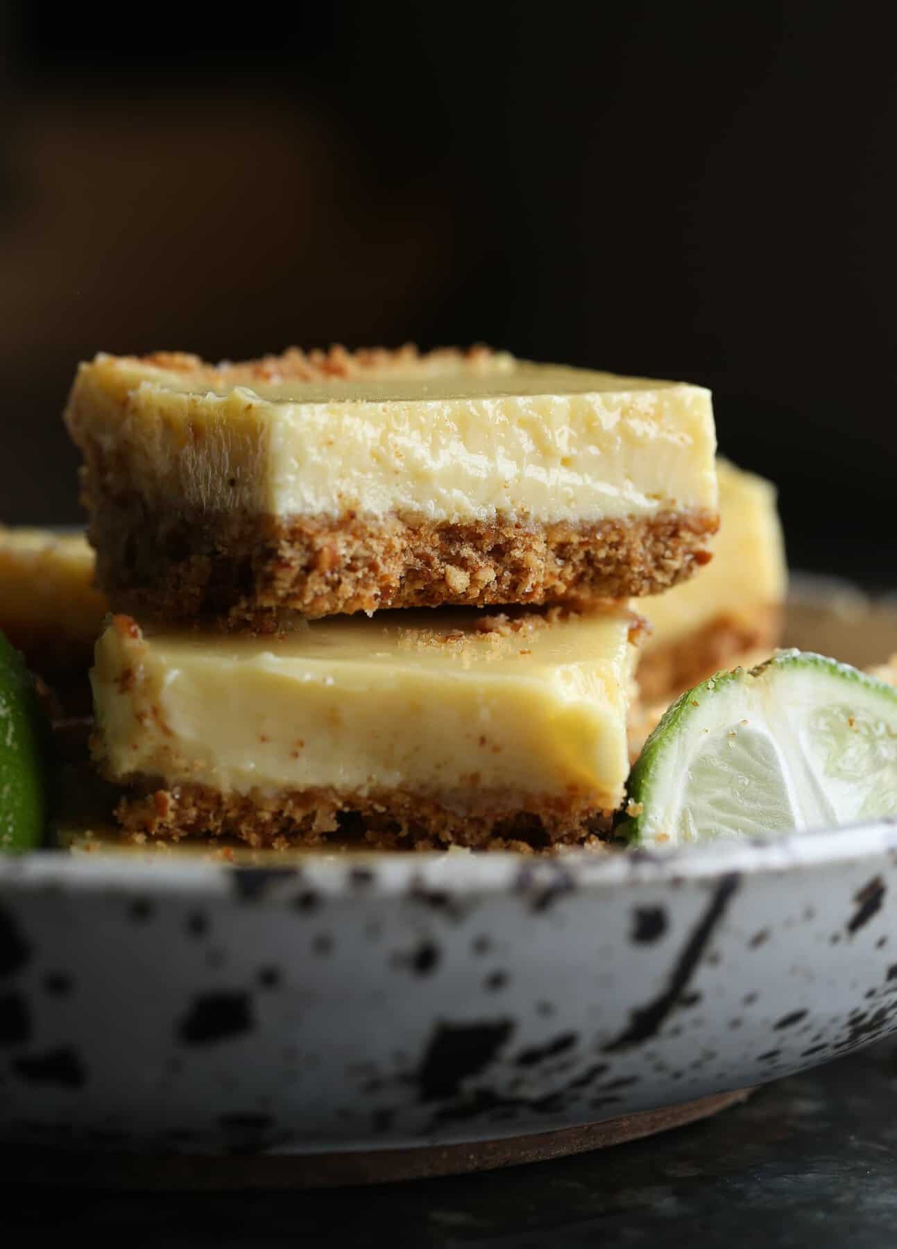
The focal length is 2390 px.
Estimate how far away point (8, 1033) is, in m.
0.180
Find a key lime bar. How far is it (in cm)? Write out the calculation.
Position in the image: (386, 483)
Opposite edges: (87, 483), (716, 483)
Apparent size = 716 - 87 = 629 px
True size ~ 6.2 cm
Depth = focal length * true size / apparent size = 2390 * 6.2 / 629 = 23.6 cm
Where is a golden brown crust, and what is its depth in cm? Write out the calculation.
Position in the image: (375, 562)
Opposite edges: (100, 567), (705, 557)
Apparent size = sqrt((705 - 100)**2 + (567 - 557)**2) = 605 px
True size ~ 5.9 cm
Depth = focal length * true size / apparent size = 2390 * 5.9 / 605 = 23.3 cm
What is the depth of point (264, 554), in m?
0.225
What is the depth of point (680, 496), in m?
0.245
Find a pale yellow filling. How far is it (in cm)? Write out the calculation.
Position in the image: (406, 440)
Opposite edges: (71, 430), (711, 449)
Apparent size = sqrt((711 - 71)**2 + (449 - 430)**2) = 640 px
True size ~ 6.3 cm
Depth = focal length * true size / apparent size = 2390 * 6.3 / 640 = 23.5 cm
